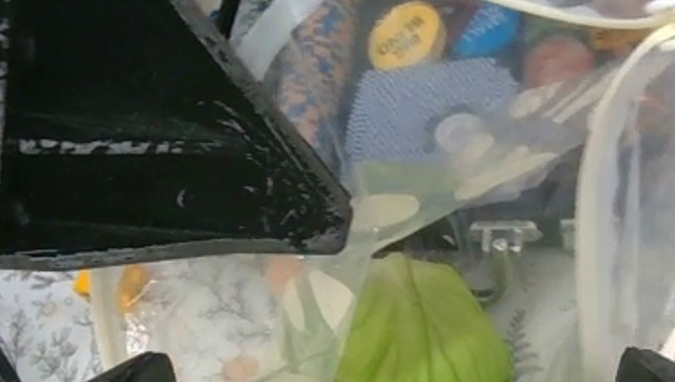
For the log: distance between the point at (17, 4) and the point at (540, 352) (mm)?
A straight line from the point at (17, 4) to the point at (540, 352) would be 299mm long.
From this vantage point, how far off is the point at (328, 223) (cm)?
Looking through the camera, the point at (328, 223) is about 18.1cm away.
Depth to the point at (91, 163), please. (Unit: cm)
From where the picture was taken, the point at (91, 163) is about 15.4cm away.
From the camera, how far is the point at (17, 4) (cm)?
The point at (17, 4) appears at a camera distance of 13.5cm.
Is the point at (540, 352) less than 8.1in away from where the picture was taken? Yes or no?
No.
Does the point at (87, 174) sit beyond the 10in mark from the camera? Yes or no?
No.
